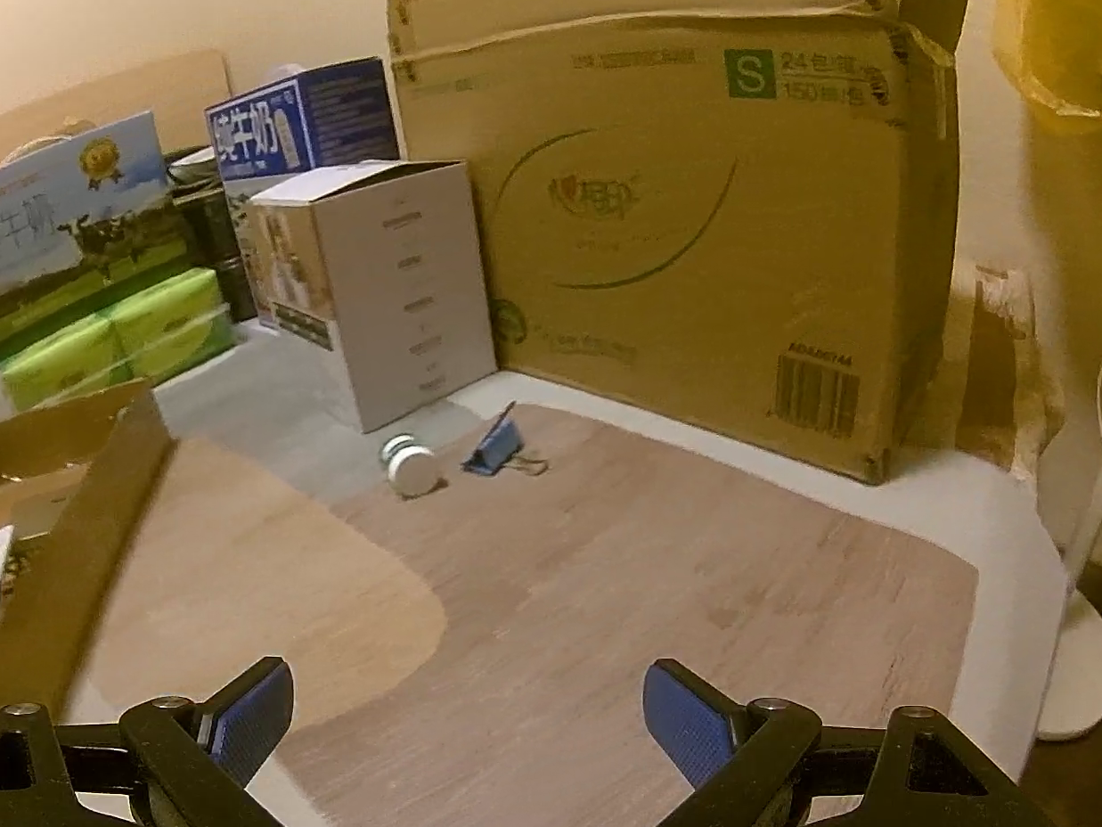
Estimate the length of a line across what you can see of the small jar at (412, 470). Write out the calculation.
Actual size ≈ 4.2 cm
Edges: (395, 435), (424, 494)
Size in the image = sqrt((424 - 395)^2 + (494 - 435)^2) = 66 px
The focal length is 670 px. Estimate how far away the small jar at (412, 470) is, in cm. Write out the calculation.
Distance = focal length * actual size / size in the image = 670 * 4.2 / 66 = 42.6 cm
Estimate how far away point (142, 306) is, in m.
0.614
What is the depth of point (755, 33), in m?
0.256
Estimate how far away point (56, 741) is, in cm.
7.2
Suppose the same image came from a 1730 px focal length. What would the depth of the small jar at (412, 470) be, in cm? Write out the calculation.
Distance = focal length * actual size / size in the image = 1730 * 4.2 / 66 = 110.1 cm
